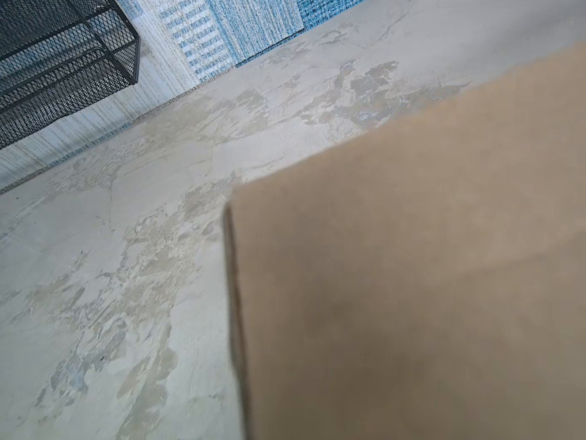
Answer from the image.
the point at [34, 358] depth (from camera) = 271 mm
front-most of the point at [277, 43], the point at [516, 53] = The point at [516, 53]
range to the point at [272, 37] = 468 mm
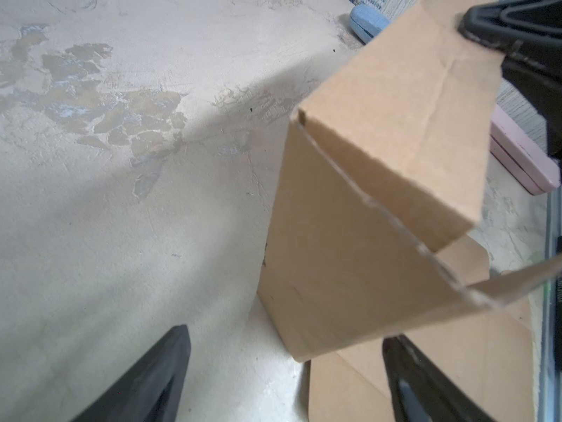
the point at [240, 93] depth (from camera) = 268 mm
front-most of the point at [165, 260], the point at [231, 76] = The point at [165, 260]
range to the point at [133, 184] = 190 mm
